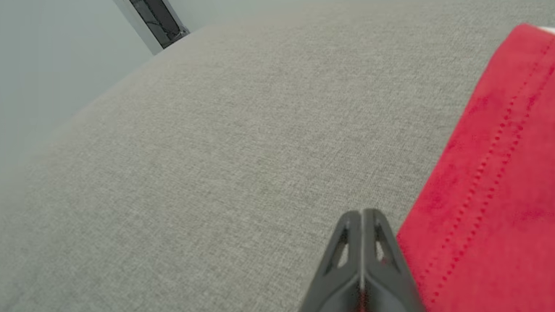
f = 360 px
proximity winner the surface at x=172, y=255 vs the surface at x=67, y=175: the surface at x=172, y=255
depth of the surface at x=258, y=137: 23.3 cm
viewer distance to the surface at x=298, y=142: 21.1 cm
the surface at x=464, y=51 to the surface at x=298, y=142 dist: 11.6 cm
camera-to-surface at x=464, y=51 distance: 21.0 cm
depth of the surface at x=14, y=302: 23.9 cm
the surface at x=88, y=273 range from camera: 21.9 cm
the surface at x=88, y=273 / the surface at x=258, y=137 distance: 12.3 cm
